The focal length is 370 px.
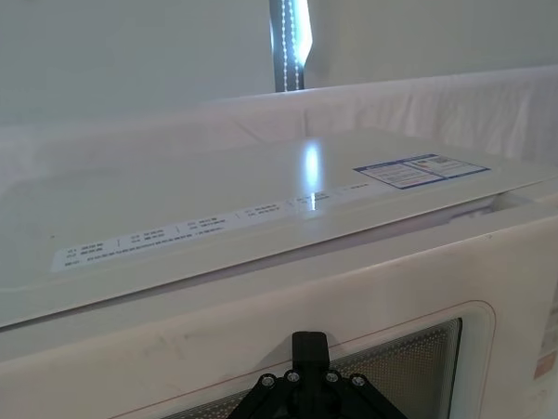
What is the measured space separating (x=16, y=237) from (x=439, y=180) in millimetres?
295

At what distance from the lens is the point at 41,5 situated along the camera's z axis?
568 millimetres

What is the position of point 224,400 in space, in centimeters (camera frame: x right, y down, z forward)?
(-2.6, 9.2, 17.6)

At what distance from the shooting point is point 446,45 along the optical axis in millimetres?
851

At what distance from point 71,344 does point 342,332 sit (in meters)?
0.121

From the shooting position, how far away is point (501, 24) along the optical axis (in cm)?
89.6

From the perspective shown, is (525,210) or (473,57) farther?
(473,57)

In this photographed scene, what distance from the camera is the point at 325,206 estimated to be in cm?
24.4

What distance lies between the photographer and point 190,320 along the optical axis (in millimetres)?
163

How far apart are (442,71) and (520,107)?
0.207 meters

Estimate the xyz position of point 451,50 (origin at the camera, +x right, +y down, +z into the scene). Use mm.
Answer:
(412, -379, 863)

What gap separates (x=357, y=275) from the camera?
177 mm

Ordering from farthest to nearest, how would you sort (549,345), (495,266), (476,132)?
(476,132) > (549,345) > (495,266)

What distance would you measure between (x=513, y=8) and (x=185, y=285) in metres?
1.097

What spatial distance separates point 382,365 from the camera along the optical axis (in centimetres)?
19.8

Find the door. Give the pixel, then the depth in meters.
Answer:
[173, 369], 0.166 meters

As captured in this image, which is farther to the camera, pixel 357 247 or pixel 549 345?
pixel 549 345

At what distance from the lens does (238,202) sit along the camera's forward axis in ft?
0.871
